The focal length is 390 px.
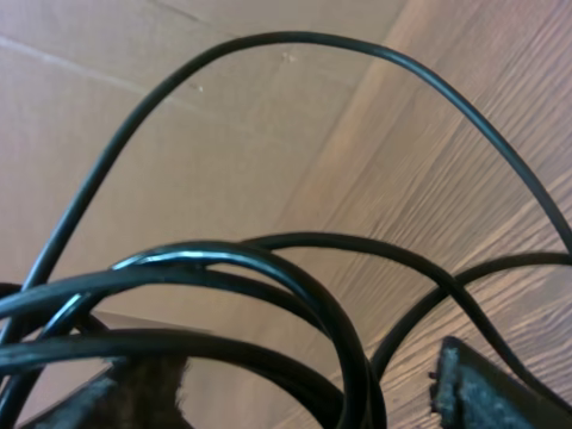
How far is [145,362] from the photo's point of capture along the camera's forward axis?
0.256 ft

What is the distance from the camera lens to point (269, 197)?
75.9 centimetres

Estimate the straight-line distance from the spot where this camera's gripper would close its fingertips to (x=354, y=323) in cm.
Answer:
36.3

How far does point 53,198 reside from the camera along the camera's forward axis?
75.2 cm

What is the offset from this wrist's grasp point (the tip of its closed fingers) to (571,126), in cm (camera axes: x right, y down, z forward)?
(18.6, -9.4, 15.1)

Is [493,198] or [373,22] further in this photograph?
[373,22]

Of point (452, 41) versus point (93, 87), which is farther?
point (93, 87)

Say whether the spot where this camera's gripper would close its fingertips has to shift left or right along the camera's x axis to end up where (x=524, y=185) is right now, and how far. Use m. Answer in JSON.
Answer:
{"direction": "right", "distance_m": 0.167}

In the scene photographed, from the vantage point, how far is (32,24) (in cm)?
53.4

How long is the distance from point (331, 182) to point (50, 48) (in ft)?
1.44

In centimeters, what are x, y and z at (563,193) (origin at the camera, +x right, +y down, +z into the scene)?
(18.3, -1.4, 24.0)

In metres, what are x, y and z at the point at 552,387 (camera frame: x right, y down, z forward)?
(0.159, 0.104, 0.219)

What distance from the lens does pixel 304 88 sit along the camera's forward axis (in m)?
0.60

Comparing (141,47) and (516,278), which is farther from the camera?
(141,47)

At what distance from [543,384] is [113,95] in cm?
63.9

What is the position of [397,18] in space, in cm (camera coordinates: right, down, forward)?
(15.5, -27.2, 52.2)

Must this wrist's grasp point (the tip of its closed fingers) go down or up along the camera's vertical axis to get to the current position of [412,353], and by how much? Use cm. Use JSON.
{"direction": "down", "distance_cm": 9.0}

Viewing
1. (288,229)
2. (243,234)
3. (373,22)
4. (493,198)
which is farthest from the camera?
(243,234)

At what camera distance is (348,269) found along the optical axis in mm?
481

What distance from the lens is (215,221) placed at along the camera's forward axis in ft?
2.64

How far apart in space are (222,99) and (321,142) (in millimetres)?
180

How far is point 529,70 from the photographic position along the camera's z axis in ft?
0.95

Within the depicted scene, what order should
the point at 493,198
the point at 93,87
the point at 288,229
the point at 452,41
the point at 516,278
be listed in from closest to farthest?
the point at 516,278, the point at 493,198, the point at 452,41, the point at 93,87, the point at 288,229

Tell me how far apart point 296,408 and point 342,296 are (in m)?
0.18

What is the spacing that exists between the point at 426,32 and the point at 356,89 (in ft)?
0.52

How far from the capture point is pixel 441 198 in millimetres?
351

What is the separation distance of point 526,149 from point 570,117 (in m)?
0.04
